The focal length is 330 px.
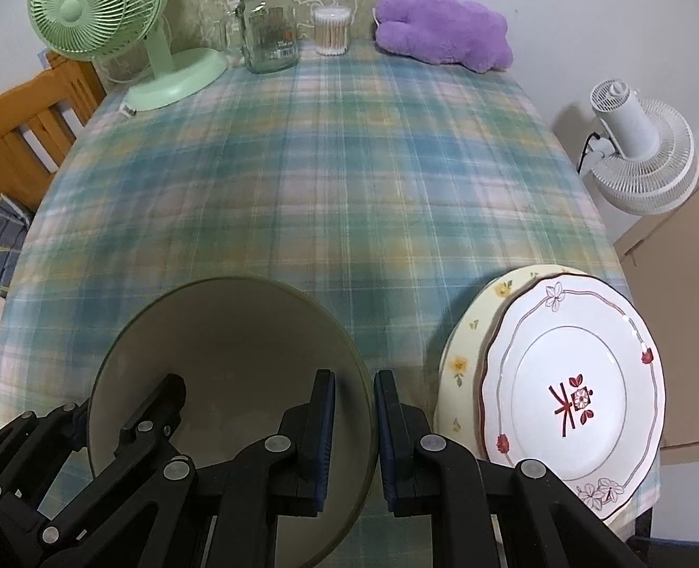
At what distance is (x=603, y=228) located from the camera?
0.292m

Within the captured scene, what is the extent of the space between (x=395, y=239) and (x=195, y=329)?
0.177 meters

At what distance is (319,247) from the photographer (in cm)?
26.1

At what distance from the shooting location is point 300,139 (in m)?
0.318

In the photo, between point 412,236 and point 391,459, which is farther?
point 412,236

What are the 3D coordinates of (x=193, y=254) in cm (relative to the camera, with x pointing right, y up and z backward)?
(-13.2, 2.6, -25.4)

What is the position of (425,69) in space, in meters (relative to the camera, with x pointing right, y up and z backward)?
(0.114, 0.326, -0.409)

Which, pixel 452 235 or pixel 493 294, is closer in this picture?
pixel 493 294

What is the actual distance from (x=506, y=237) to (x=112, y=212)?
1.303ft

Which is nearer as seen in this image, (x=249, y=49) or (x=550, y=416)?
(x=550, y=416)

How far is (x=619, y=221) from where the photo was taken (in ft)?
3.042

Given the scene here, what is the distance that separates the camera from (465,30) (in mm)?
363

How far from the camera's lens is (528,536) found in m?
0.045

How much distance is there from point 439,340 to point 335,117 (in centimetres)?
26.7

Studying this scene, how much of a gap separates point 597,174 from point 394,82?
1.574 feet

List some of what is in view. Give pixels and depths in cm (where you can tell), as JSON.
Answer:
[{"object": "green fan", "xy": [105, 14]}, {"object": "stacked plates", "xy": [573, 390], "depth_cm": 18.8}, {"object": "cotton-swab tub", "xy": [332, 30], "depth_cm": 37.7}, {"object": "checked tablecloth", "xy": [322, 189], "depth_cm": 28.7}, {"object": "glass jar", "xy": [269, 24]}, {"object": "bowl", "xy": [227, 358], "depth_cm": 14.8}]

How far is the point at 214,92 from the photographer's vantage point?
368 millimetres

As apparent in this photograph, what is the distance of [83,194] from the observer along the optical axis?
0.288m
